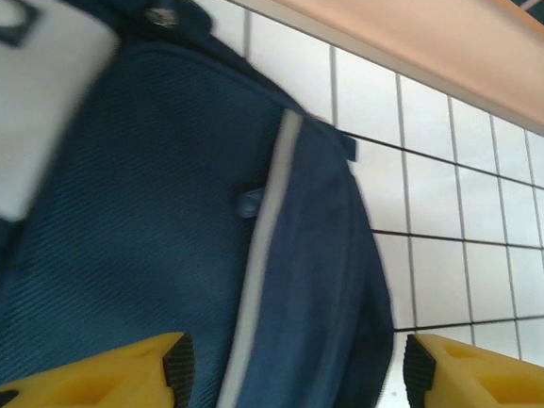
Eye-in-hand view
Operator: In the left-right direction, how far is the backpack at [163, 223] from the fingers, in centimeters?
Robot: left 7.0 centimeters
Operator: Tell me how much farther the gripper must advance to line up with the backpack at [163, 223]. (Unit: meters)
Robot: 0.104 meters
